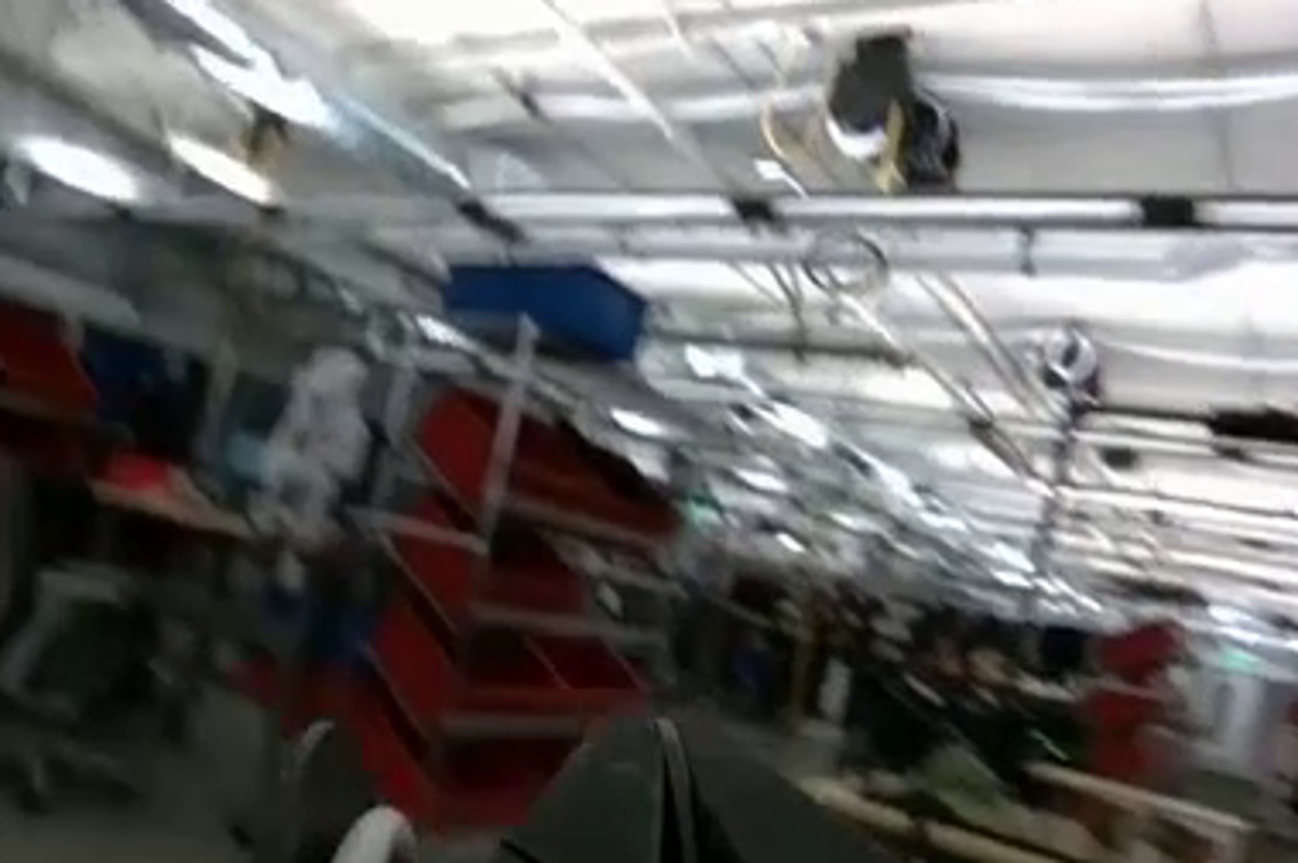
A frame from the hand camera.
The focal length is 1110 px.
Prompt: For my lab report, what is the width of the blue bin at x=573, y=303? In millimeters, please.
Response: about 243 millimeters

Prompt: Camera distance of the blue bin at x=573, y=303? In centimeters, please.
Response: about 314.3 centimeters

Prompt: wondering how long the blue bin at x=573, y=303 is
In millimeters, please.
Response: about 577 millimeters

